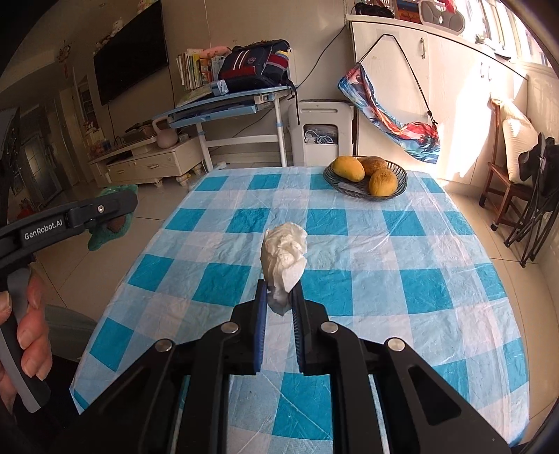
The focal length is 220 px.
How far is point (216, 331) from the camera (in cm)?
7.3
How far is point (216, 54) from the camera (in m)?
1.008
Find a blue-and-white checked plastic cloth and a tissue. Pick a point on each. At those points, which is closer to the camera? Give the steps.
Blue-and-white checked plastic cloth: pixel (402, 267), depth ≈ 20.8 cm
Tissue: pixel (284, 244), depth ≈ 12.7 cm
Depths: 12.7 < 20.8
Closer to the camera: tissue
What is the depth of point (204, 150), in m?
1.394
